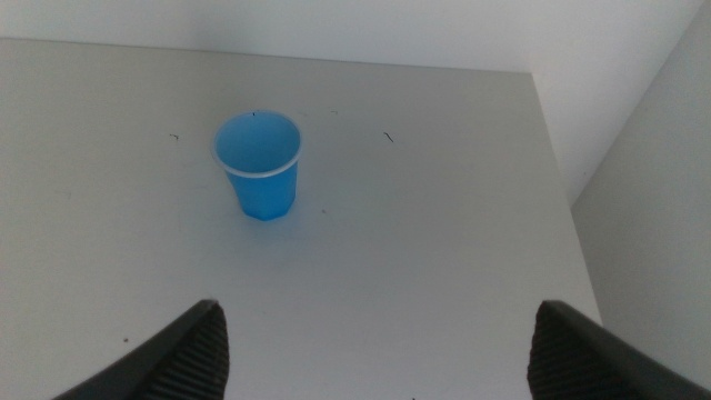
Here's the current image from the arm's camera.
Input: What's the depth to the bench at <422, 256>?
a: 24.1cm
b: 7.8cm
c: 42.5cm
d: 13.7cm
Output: c: 42.5cm
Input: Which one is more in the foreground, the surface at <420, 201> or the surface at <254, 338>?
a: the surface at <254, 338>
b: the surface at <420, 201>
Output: a: the surface at <254, 338>
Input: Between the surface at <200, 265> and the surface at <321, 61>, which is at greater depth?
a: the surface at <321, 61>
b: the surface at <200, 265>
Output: a: the surface at <321, 61>
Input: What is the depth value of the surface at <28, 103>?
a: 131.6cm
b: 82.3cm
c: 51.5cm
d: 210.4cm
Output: c: 51.5cm
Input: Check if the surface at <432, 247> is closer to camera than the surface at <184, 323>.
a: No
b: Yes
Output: a: No
